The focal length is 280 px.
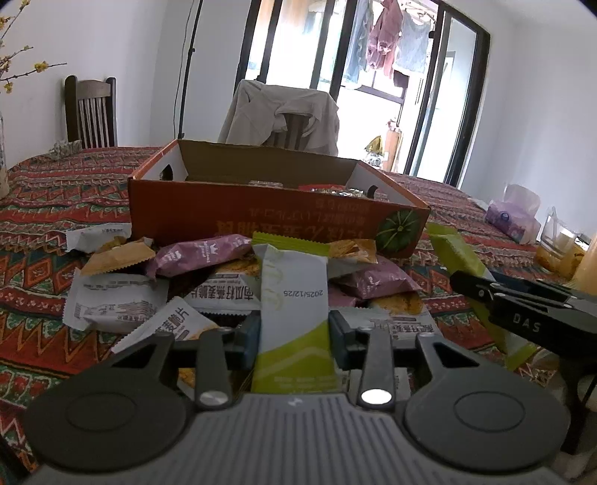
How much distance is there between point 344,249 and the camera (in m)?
0.211

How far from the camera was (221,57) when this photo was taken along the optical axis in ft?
5.096

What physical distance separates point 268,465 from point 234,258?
0.174 metres

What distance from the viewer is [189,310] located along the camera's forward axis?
0.176 meters

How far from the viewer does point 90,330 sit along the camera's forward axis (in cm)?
15.3

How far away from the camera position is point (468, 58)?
6.496ft

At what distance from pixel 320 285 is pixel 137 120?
68.79 inches

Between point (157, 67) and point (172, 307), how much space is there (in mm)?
1993

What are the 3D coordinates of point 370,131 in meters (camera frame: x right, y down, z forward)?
(1.067, -1.704, 3.679)

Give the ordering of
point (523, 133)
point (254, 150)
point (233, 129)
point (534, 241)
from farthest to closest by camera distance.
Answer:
point (523, 133), point (233, 129), point (534, 241), point (254, 150)

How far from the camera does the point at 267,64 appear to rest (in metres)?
1.697

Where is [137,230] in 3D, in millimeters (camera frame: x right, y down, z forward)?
(-157, -19, 244)

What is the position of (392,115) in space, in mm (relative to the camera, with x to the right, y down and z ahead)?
(1426, -1993, 3637)

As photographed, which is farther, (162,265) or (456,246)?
(456,246)

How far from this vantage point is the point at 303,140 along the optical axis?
1.235m

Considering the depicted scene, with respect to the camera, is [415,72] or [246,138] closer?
[246,138]

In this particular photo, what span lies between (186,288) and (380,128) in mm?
4143

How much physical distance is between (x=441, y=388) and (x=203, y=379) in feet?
0.204

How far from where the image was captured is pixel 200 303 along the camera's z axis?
0.592 feet

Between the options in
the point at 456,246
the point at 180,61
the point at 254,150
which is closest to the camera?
the point at 456,246

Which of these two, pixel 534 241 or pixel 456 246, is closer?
pixel 456 246

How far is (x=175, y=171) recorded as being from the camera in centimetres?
37.8

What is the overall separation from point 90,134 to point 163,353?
106.6cm
